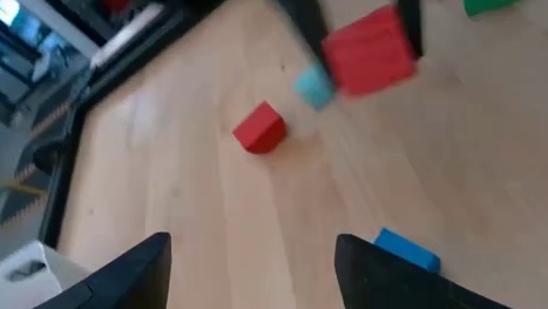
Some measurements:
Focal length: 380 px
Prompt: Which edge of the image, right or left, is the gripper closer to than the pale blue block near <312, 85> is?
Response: left

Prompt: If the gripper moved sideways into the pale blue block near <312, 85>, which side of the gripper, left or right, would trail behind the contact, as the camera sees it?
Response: left

